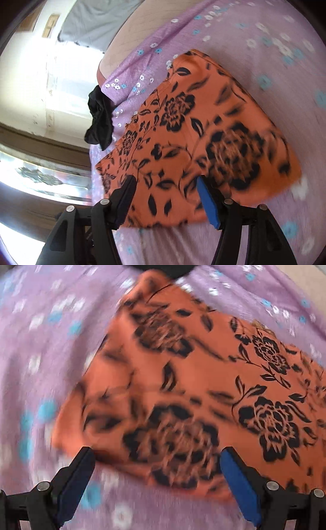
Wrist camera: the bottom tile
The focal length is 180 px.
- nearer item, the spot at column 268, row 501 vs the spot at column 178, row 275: The spot at column 268, row 501
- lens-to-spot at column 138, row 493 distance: 133 millimeters
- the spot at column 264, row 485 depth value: 70 millimeters
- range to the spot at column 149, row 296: 211 millimeters
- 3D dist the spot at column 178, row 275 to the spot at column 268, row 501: 405 millimeters
